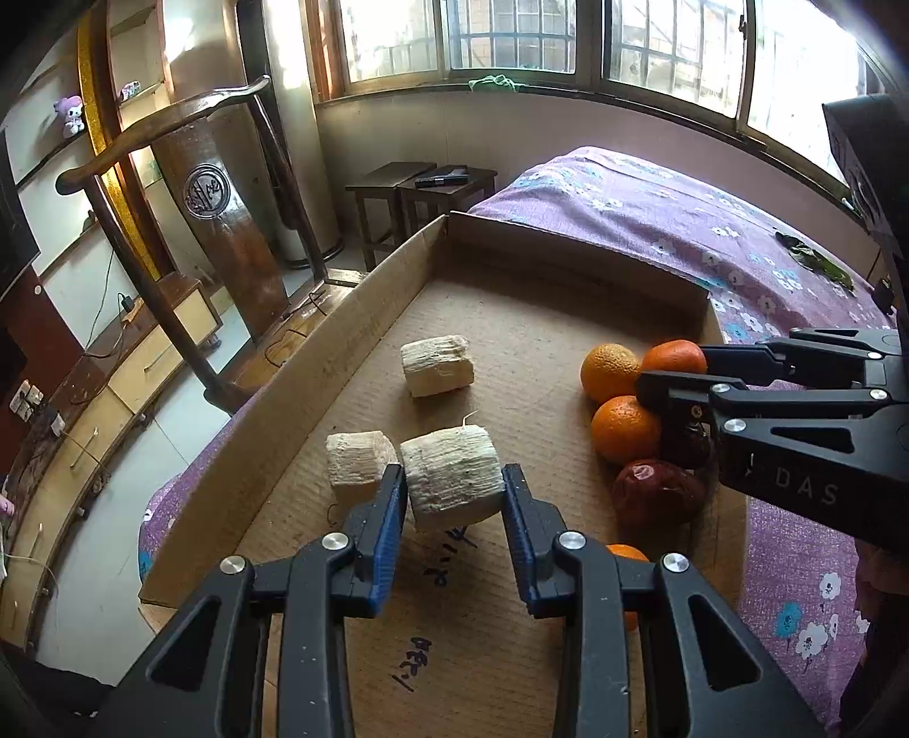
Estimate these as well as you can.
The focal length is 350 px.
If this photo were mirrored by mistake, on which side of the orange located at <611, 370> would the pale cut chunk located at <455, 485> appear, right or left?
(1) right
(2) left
(1) right
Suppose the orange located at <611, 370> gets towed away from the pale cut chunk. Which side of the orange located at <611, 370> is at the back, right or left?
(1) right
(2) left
(2) left
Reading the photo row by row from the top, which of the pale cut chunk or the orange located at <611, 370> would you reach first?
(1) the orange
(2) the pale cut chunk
(1) the orange
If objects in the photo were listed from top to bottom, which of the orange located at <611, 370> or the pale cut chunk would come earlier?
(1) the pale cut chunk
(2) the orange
(2) the orange
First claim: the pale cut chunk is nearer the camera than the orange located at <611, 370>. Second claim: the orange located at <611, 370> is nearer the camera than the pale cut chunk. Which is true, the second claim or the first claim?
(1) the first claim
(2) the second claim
(1) the first claim
